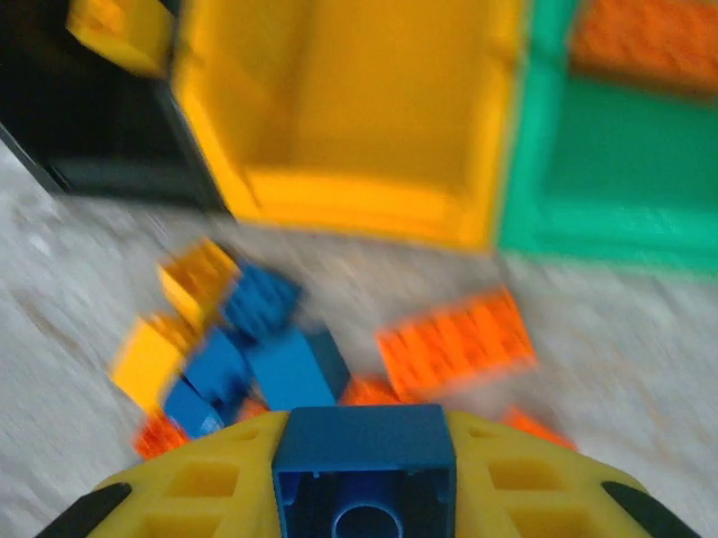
Operator: To get the blue brick at x=365, y=465 sliding away from the red-orange brick at x=645, y=39, which side of it do I hit, left or right, camera view?
Robot: Right
Operator: In the camera view, is neither 'the gripper is right of the red-orange brick at x=645, y=39' nor 'the red-orange brick at x=645, y=39 is left of the gripper' false?
Robot: No
Operator: If someone said the blue brick at x=365, y=465 is farther from the camera than the red-orange brick at x=645, y=39, would they be wrong or right?
Robot: Wrong
